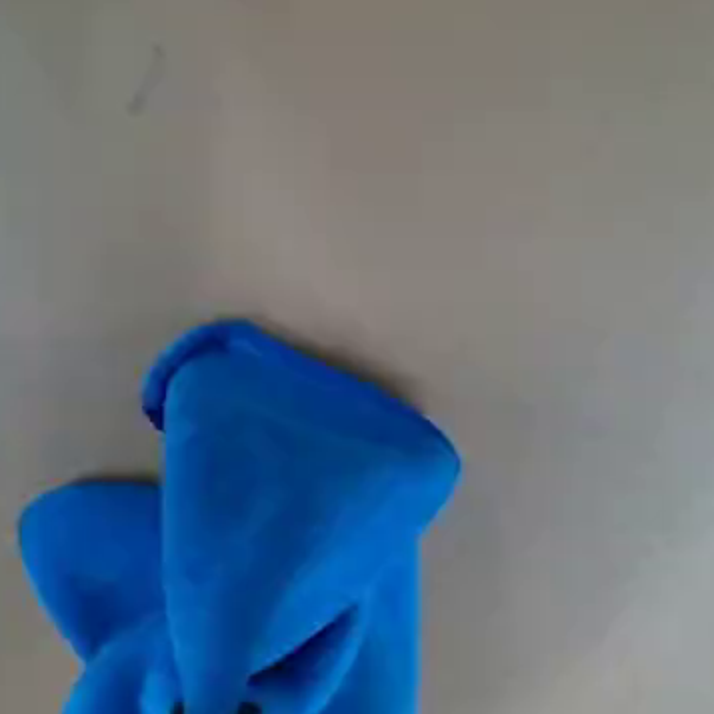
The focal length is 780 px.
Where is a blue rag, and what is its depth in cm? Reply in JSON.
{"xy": [255, 577], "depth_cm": 17.0}
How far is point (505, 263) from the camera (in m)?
0.234
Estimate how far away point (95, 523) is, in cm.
26.7
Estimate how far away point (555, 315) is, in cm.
23.6
